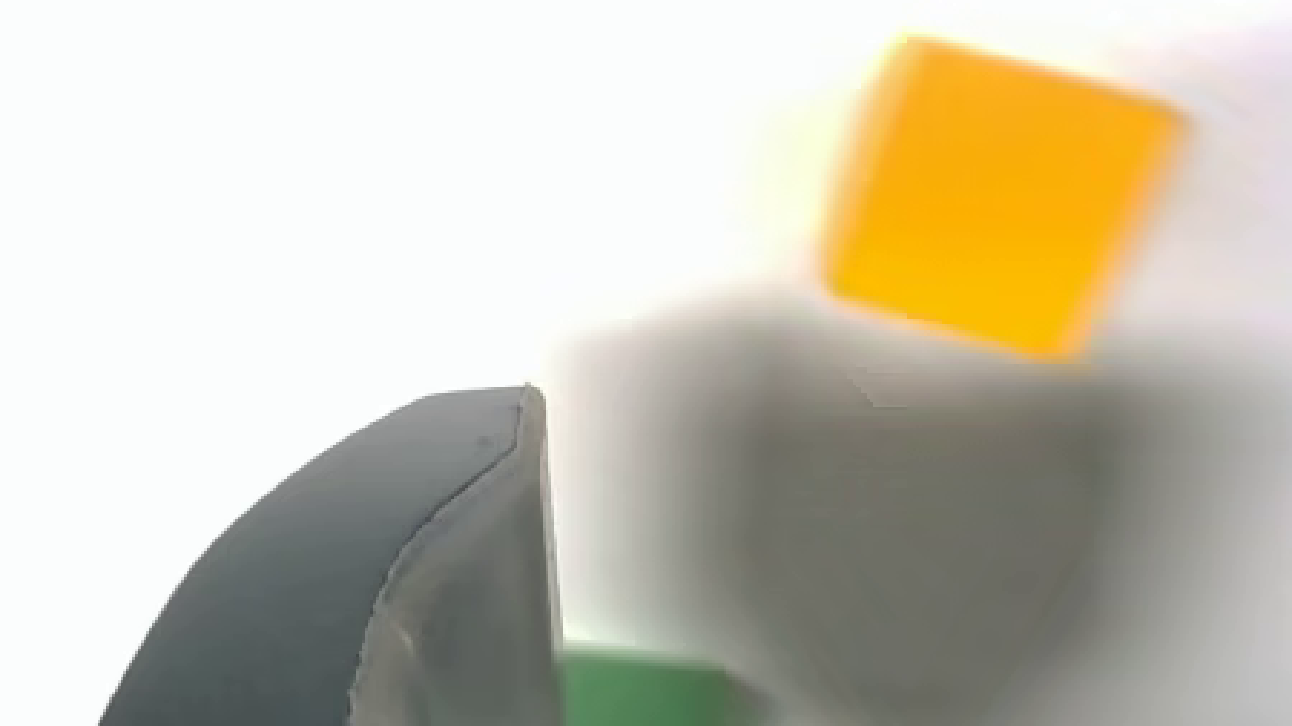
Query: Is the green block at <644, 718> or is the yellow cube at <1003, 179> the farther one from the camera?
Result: the green block
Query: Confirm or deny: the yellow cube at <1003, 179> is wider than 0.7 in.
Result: yep
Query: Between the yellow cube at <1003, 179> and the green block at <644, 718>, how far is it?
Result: 12.9 cm
